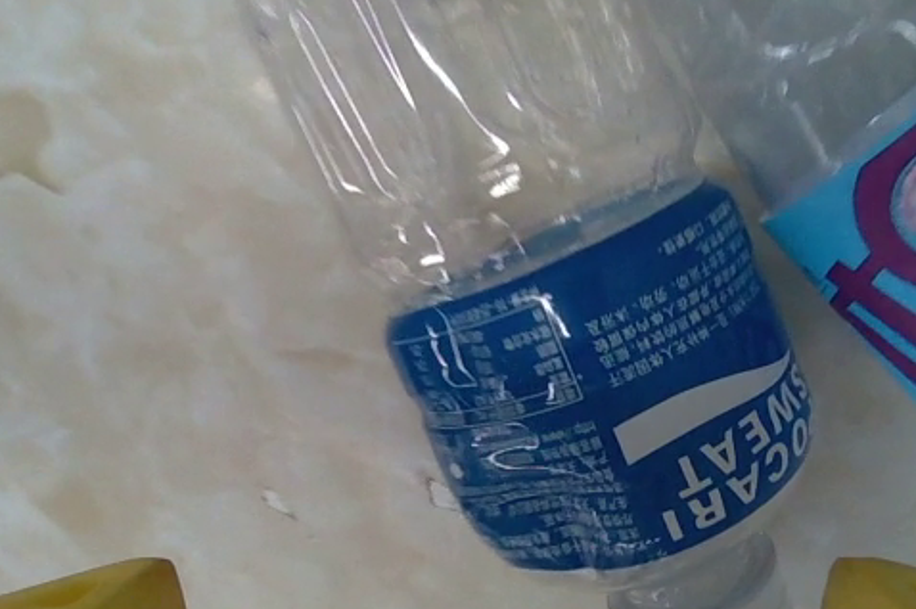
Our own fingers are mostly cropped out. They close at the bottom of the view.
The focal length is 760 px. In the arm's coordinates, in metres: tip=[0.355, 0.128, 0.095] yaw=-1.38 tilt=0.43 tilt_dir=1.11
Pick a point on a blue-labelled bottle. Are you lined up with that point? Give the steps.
Blue-labelled bottle: pixel (595, 420)
Going straight down, the gripper lands at: (553, 517)
Error right in the image ≈ 0.006 m
Error up in the image ≈ 0.017 m
Image right, in the arm's axes = (cos(yaw), sin(yaw)) = (cos(-1.38), sin(-1.38)) = (0.190, -0.982)
Image up, in the arm's axes = (-sin(yaw), cos(yaw)) = (0.982, 0.190)
Move = error right × image right + error up × image up = 0.006 × (0.190, -0.982) + 0.017 × (0.982, 0.190) = (0.018, -0.003) m
Target = tip + move = (0.355, 0.128) + (0.018, -0.003) = (0.373, 0.125) m
Distance to move = √(0.018² + (-0.003)²) = 0.018 m
Lined up (within 0.02 m)? 0.018 < 0.02, so yes
